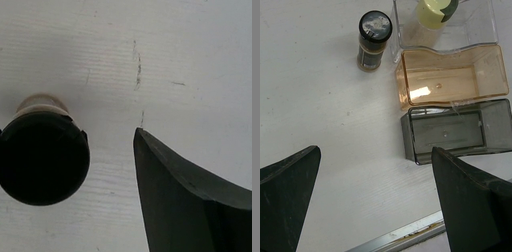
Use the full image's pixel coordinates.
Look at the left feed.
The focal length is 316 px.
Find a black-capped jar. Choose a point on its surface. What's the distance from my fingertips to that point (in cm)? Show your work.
Where the fingertips would meet: pixel (67, 136), depth ≈ 14.9 cm
Black-capped jar: pixel (42, 160), depth ≈ 13.1 cm
Forward = object depth − fingertip depth = 13.1 − 14.9 = -1.8 cm
Right of the fingertips ≈ -1.0 cm
Down from the fingertips ≈ 0.8 cm
Straight-line distance = √(forward² + right² + down²) = √((-1.8)² + (-1.0)² + 0.8²) = 2.2 cm
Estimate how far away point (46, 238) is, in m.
0.245
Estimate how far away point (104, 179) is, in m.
0.244
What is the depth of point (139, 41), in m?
0.233
